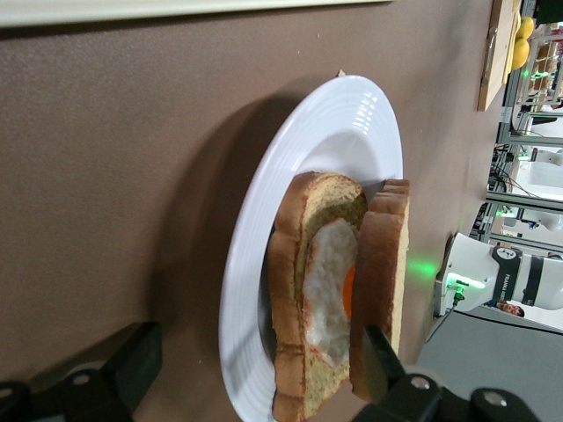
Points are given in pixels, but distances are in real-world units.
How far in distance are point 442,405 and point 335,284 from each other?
0.102 m

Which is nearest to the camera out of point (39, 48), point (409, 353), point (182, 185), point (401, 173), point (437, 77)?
point (39, 48)

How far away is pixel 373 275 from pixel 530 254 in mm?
766

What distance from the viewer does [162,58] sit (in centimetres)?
12.9

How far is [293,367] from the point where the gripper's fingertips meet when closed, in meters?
0.032

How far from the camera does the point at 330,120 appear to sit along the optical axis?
0.181 metres

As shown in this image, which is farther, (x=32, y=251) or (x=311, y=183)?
(x=311, y=183)

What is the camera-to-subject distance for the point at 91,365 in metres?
0.126

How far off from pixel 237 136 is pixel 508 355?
3.068 ft

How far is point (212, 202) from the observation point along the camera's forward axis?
0.542 ft

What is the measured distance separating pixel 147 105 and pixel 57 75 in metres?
0.031

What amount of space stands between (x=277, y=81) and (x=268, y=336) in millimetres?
141

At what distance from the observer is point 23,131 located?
0.324ft

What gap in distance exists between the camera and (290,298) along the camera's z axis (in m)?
0.182

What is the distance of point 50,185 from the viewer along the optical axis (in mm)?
107

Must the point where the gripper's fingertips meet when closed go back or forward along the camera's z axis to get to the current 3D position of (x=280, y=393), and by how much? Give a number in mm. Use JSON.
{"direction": "forward", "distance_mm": 21}

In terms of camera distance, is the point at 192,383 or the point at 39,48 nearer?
the point at 39,48

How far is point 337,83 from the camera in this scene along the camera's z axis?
172mm

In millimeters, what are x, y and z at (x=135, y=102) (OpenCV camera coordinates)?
(-54, -41, 124)

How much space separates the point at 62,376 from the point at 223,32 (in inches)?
5.99

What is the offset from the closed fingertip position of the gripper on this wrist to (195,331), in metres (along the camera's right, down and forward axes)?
(-0.035, -0.002, 0.009)

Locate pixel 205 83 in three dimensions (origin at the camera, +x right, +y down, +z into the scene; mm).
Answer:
(-34, -58, 148)

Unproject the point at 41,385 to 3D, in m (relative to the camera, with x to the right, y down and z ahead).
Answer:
(-0.084, 0.059, 0.117)

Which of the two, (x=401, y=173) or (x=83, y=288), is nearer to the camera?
(x=83, y=288)

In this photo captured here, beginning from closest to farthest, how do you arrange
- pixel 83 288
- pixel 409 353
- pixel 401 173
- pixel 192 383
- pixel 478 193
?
pixel 83 288 < pixel 192 383 < pixel 401 173 < pixel 409 353 < pixel 478 193

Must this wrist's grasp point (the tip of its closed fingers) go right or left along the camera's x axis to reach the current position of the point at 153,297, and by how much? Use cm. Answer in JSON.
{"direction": "left", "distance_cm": 4.7}

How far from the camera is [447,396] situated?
0.103 m
